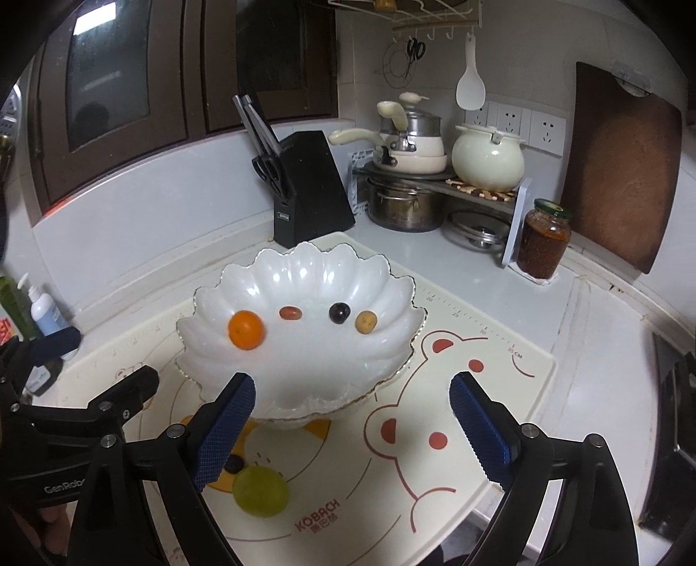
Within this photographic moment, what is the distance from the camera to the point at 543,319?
0.358 m

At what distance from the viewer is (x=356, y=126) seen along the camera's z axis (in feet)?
1.966

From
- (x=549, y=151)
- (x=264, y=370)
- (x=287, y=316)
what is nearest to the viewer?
(x=264, y=370)

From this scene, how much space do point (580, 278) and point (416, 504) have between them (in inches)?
22.91

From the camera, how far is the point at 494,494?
17.6 centimetres

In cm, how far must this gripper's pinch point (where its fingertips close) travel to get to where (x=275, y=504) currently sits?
14.3

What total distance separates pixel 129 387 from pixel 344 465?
0.194 metres

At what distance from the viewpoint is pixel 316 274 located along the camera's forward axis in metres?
0.395

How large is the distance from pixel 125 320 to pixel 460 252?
68.7 cm

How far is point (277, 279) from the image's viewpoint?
15.29 inches

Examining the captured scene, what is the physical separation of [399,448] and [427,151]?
1.773ft

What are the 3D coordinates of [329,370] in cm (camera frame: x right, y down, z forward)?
(-2.6, 8.1, 29.7)

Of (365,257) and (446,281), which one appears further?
(365,257)

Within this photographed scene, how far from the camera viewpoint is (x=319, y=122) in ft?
1.815

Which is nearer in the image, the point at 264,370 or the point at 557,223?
the point at 264,370

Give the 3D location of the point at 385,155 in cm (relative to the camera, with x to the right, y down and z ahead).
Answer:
(7.3, -31.2, 51.9)

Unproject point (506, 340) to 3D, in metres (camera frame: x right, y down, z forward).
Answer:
(0.216, 0.057, 0.328)

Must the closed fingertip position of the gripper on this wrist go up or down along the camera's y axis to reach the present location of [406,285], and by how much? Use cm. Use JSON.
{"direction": "up", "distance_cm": 5.3}

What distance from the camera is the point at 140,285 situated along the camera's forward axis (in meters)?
0.409

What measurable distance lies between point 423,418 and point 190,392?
273mm

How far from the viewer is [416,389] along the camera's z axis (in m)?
0.281

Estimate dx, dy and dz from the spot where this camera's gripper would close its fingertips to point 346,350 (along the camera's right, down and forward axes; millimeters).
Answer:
(-8, 25, 190)

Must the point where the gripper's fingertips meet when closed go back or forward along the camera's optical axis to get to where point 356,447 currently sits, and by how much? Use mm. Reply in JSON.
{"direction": "forward", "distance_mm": 102}

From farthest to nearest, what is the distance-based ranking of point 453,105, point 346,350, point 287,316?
point 453,105, point 287,316, point 346,350

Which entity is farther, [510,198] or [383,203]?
[383,203]

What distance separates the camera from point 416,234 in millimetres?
590

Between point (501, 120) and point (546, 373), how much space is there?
1.794 feet
